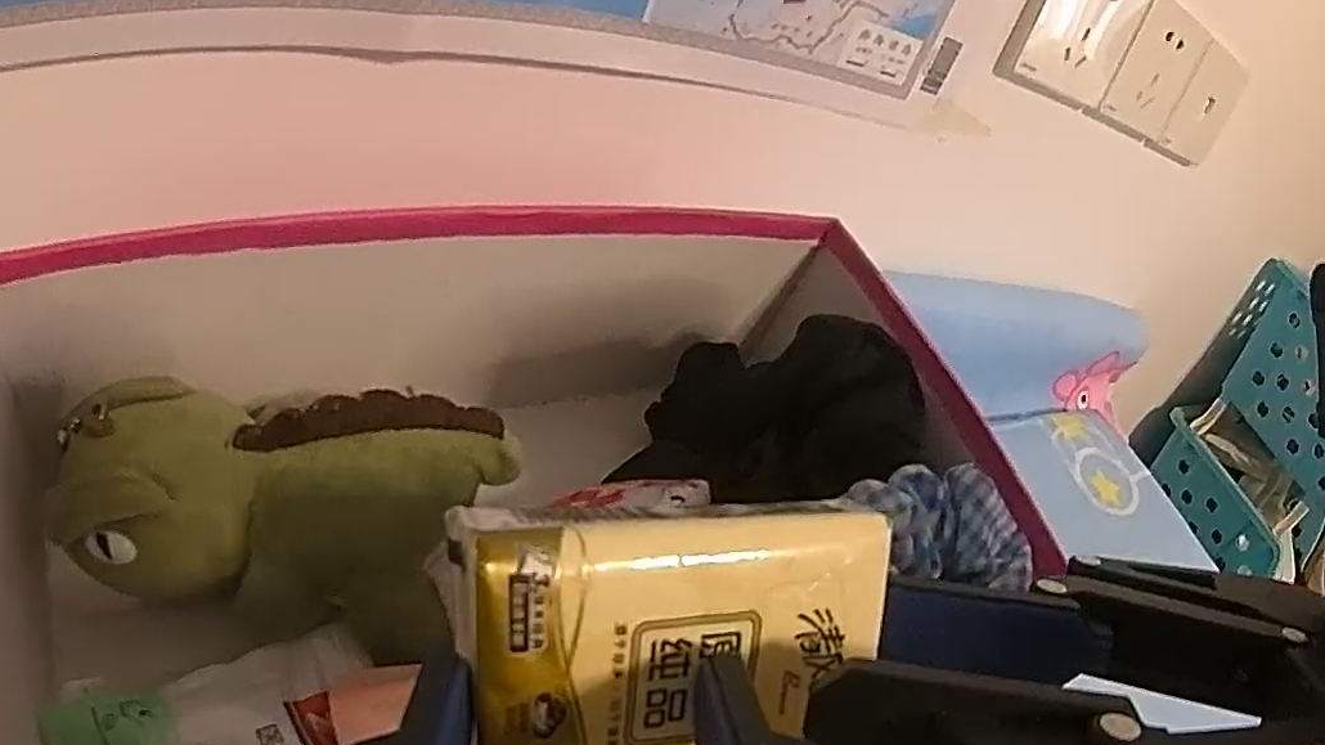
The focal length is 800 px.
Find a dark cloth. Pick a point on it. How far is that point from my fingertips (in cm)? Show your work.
Where the fingertips would meet: at (581, 689), depth ≈ 13.1 cm
Dark cloth: at (811, 421), depth ≈ 24.6 cm
Forward = object depth - fingertip depth = 24.6 - 13.1 = 11.5 cm
Right of the fingertips ≈ 7.3 cm
Down from the fingertips ≈ -5.4 cm
Distance = sqrt(forward^2 + right^2 + down^2) = sqrt(11.5^2 + 7.3^2 + (-5.4)^2) = 14.7 cm
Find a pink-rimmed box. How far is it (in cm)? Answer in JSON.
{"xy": [547, 317], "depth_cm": 26.0}
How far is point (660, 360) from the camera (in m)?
0.31
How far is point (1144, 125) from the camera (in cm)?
34.1
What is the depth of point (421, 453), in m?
0.20
